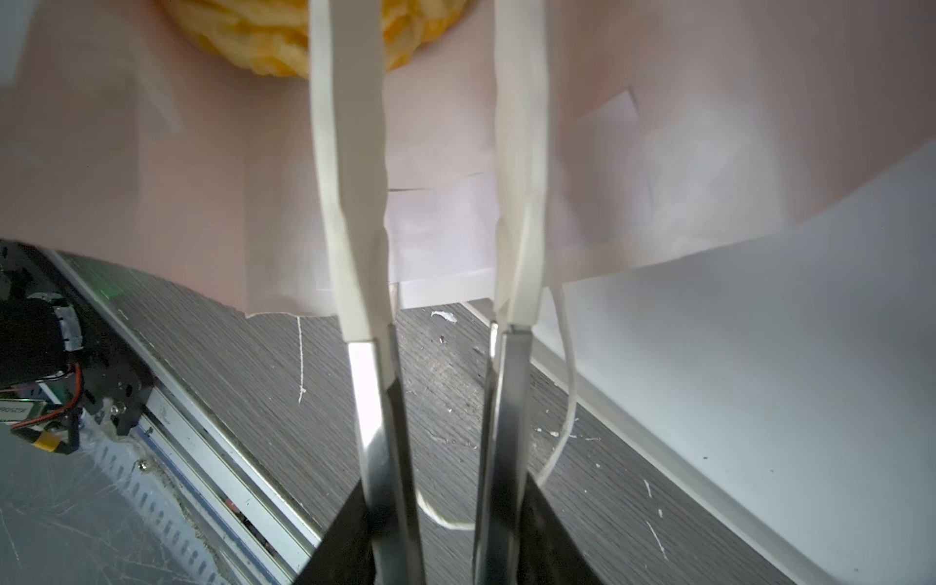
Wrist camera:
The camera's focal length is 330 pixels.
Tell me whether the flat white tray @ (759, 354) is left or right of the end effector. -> Right
